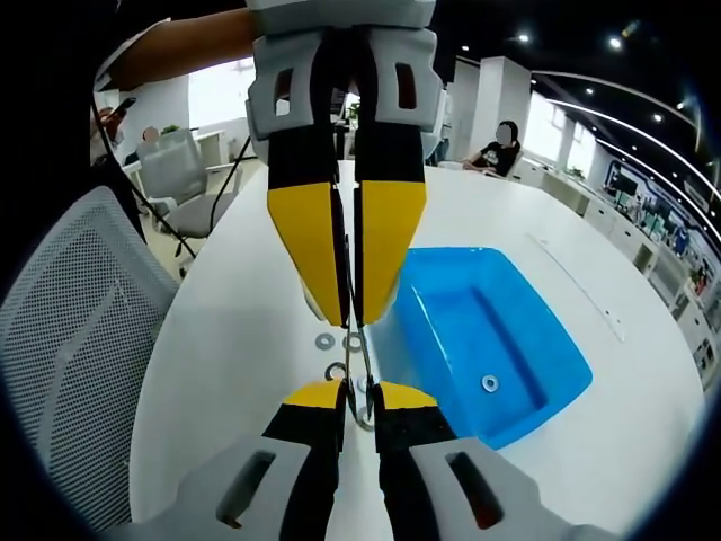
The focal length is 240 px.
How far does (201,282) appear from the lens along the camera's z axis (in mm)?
225

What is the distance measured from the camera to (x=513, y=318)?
0.194 metres

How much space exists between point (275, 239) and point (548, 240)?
1.700 feet

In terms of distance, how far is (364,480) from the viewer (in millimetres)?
104

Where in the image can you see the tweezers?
[366, 358]

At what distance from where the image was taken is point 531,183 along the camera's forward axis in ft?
7.925

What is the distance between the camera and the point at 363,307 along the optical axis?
0.260 feet

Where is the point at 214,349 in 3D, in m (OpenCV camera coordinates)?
(-0.124, 0.062, 0.165)

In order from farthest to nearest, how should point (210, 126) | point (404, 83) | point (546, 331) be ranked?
point (210, 126) → point (546, 331) → point (404, 83)

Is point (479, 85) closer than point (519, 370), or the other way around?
point (519, 370)

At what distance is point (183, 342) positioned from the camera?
0.163 metres

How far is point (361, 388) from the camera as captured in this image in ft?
0.514

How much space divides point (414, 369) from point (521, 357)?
0.342 ft

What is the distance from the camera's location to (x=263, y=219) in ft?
1.135

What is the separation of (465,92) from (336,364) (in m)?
5.032

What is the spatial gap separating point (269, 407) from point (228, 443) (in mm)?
42

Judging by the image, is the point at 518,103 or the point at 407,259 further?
the point at 518,103

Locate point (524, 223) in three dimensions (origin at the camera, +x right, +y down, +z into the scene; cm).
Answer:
(36.2, -11.5, 43.8)
